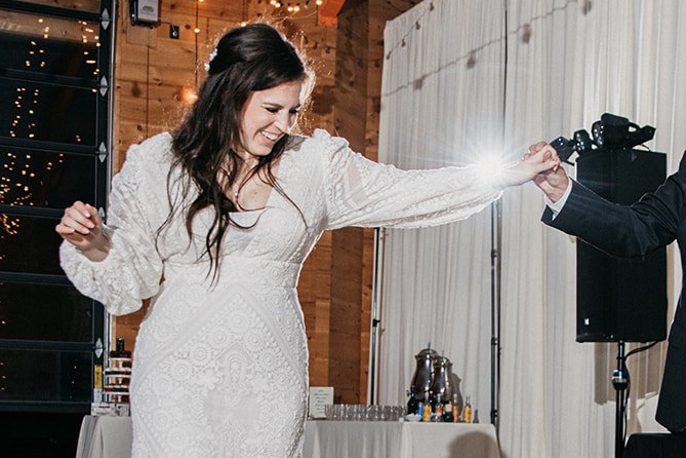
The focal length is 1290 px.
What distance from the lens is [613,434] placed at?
8.47 m

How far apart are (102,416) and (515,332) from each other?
314 centimetres

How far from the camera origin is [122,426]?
9576mm

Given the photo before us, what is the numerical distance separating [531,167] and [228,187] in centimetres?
69

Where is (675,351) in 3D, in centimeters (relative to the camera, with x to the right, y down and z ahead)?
(82, 30, 315)

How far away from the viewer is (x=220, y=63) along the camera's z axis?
2.78 metres

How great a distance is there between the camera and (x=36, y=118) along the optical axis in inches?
442

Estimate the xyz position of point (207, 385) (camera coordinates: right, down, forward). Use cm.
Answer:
(-28, 32, 266)

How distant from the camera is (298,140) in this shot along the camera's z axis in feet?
9.45

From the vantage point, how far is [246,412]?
106 inches

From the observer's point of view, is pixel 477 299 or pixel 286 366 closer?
pixel 286 366

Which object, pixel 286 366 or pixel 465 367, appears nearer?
pixel 286 366

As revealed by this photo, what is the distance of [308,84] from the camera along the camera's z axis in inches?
111

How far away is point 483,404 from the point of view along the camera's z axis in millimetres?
10028

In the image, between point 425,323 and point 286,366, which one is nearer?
point 286,366

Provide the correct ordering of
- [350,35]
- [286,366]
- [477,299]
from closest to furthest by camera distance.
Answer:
[286,366] → [477,299] → [350,35]

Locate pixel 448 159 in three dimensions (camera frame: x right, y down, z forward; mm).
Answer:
(906, -587, 11143)

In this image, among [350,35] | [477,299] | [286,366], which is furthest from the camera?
[350,35]

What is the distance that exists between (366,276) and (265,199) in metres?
9.23

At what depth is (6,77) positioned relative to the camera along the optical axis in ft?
36.6

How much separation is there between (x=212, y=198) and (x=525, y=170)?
0.71 meters

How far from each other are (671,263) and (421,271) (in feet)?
11.1

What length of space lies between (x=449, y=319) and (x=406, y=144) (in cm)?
195
